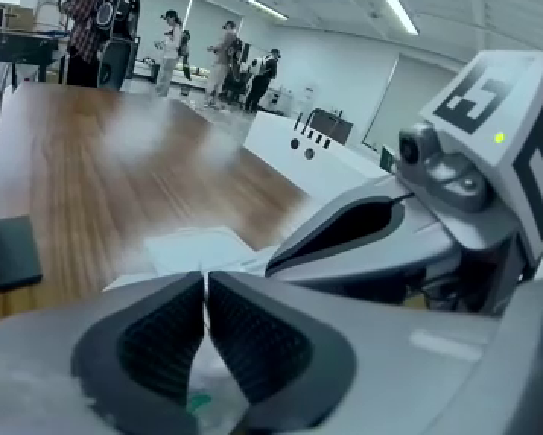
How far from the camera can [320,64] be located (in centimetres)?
465.1

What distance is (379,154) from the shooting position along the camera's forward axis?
4.629 meters

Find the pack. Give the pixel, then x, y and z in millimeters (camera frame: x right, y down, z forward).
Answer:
[187,250], at (-91, 39, 252)

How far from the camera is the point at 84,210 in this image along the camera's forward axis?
209 millimetres

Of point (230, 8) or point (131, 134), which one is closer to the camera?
point (131, 134)

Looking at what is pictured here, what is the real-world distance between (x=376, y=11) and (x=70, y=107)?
4.606m

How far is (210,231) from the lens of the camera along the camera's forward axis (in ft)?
0.965

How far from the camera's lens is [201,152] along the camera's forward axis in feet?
1.552

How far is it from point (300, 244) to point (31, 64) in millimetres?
1368

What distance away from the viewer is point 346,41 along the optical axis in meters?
4.178

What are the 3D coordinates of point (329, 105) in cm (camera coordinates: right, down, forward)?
(138.6, -236.5, 484.6)

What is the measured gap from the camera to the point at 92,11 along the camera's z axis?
69.7 cm

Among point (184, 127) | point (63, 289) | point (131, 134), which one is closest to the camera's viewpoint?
point (63, 289)

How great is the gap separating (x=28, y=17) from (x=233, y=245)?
5624mm

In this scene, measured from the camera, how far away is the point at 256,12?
4.321 meters

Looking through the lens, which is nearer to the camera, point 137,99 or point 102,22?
point 137,99

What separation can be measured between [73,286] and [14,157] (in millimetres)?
236

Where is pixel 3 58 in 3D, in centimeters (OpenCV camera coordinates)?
(-120.1, -67.4, 41.3)
